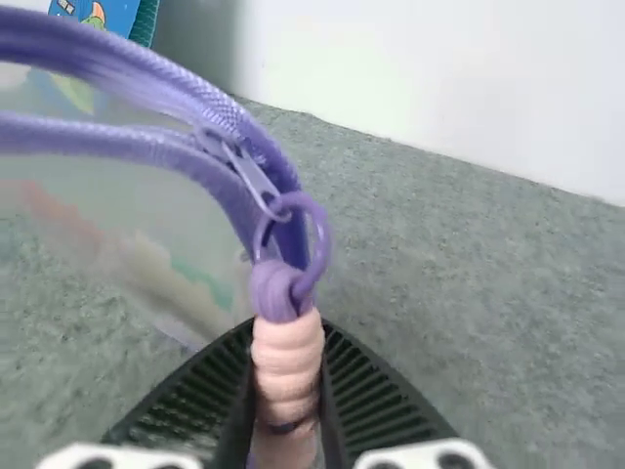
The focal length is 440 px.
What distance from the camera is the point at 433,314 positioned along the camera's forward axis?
1.023 feet

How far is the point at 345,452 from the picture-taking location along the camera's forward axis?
0.262ft

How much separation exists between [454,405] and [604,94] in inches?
11.61

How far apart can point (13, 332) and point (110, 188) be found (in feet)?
0.536

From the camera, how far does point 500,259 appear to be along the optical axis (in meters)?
0.355

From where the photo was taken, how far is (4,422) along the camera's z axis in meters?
0.246

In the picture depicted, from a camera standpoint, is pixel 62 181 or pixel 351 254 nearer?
pixel 351 254

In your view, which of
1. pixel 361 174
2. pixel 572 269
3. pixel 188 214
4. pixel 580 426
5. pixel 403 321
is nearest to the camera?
pixel 580 426

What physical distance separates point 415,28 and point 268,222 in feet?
1.236

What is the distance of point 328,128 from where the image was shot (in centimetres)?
51.2

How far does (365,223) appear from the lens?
38.6 centimetres

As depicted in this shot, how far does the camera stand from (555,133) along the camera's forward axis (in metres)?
0.411

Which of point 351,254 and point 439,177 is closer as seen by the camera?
point 351,254

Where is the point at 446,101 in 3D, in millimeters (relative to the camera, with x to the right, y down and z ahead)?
(125, -135, 444)

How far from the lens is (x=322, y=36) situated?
0.472m

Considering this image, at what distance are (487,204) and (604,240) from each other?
98mm

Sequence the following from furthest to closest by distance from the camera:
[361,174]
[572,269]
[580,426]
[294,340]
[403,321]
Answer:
[361,174] → [572,269] → [403,321] → [580,426] → [294,340]

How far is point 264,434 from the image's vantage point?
0.361 ft

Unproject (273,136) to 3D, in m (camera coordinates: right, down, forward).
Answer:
(-0.055, -0.111, 0.495)

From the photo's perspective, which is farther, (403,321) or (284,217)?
(403,321)

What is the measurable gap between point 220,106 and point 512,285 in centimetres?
28.8

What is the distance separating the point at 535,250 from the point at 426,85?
0.196 meters

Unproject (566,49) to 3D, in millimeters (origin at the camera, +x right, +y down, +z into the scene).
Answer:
(205, -156, 370)
